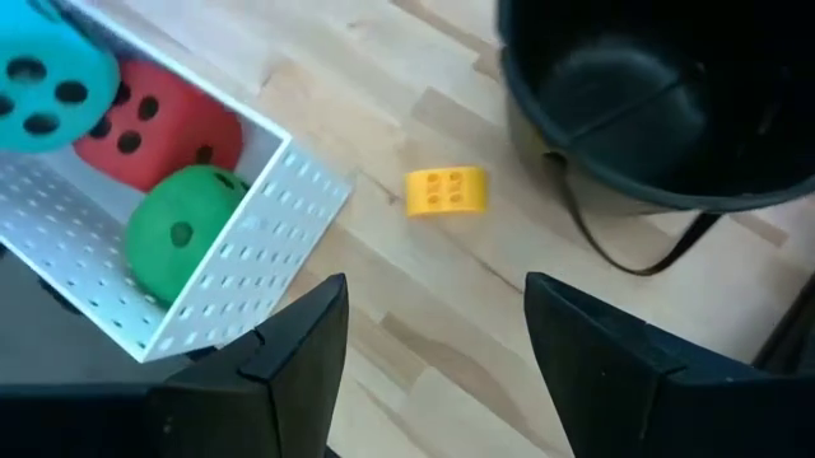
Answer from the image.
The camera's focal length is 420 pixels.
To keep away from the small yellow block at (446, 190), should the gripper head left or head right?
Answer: left
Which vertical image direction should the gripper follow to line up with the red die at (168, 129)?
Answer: up
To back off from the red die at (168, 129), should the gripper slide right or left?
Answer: right
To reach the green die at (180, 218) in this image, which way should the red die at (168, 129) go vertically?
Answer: down
